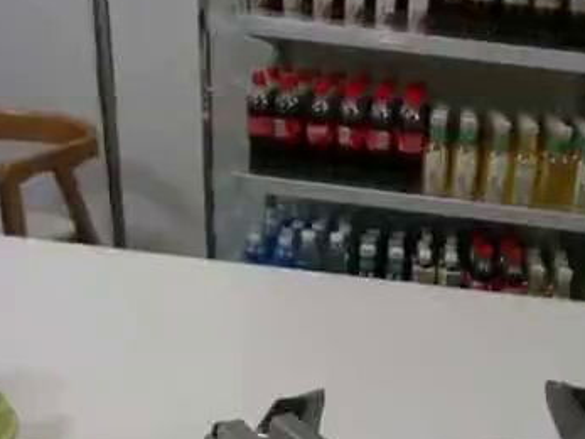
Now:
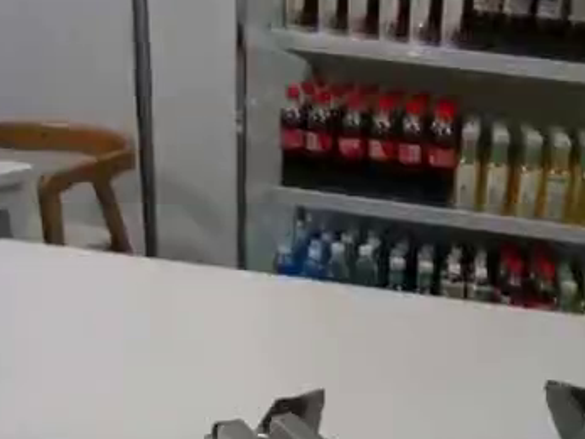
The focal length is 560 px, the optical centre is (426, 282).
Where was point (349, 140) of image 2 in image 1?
[318, 127]
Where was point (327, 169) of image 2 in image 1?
[296, 156]
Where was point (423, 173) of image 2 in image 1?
[392, 159]
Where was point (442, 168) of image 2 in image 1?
[411, 154]
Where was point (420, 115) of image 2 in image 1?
[388, 101]
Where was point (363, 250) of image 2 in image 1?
[334, 237]
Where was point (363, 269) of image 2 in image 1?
[334, 256]
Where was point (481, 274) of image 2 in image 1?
[451, 259]
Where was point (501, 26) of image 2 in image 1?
[468, 11]
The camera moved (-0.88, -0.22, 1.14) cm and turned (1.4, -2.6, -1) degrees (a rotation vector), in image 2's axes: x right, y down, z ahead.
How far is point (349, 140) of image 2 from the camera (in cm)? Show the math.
Same point in image 1: (318, 127)
Lens distortion: small
Without the rotation = (318, 127) rotated by (-1.4, 2.6, 1) degrees = (347, 141)
Shift in x = 347 - 349 = -2 px, too small to triangulate
Depth by eye ~ 132.6 cm
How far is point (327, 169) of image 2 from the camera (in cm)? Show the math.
Same point in image 1: (296, 156)
Lens distortion: small
Without the rotation = (296, 156) rotated by (-1.4, 2.6, 1) degrees = (325, 169)
Shift in x = 325 - 327 = -2 px, too small to triangulate
Depth by eye ~ 138.6 cm
